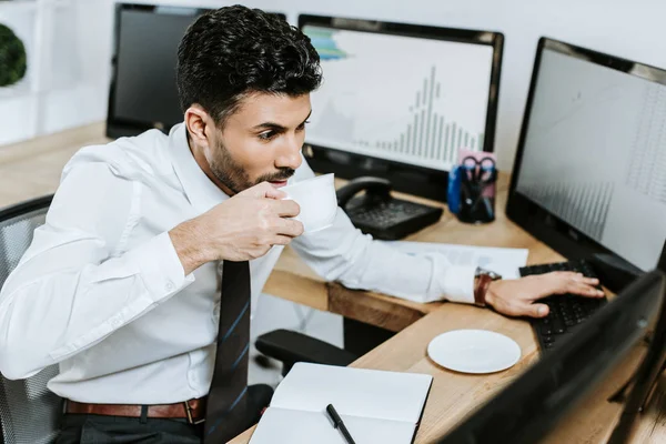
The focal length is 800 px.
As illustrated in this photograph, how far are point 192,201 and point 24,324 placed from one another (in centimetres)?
35

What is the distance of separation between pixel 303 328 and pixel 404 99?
1.21 meters

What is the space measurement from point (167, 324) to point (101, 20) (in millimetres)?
2128

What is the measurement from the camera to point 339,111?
2.20 metres

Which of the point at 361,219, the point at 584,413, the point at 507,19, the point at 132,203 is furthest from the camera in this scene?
the point at 507,19

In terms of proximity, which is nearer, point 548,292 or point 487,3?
point 548,292

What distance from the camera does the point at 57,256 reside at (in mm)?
1173

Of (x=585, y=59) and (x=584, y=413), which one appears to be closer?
(x=584, y=413)

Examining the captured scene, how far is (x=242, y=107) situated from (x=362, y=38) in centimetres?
94

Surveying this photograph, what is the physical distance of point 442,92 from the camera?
203cm

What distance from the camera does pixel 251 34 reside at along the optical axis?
4.06ft

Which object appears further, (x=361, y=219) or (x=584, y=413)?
(x=361, y=219)

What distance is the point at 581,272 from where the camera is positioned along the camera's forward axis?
1.60 meters

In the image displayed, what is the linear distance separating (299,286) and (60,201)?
608 millimetres

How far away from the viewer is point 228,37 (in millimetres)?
1235

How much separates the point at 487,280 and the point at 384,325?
237mm

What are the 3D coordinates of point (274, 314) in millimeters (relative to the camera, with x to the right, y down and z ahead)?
(-216, 344, 2975)

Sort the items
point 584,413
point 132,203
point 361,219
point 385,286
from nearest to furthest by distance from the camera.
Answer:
1. point 584,413
2. point 132,203
3. point 385,286
4. point 361,219

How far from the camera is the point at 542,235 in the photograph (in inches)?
73.5

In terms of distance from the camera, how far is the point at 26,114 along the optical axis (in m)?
3.00

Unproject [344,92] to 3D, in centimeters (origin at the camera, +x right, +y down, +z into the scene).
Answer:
(3, -35, 218)

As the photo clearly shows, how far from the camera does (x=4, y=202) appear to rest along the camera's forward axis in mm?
2115

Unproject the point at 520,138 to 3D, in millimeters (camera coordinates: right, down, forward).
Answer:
(455, -204, 1948)
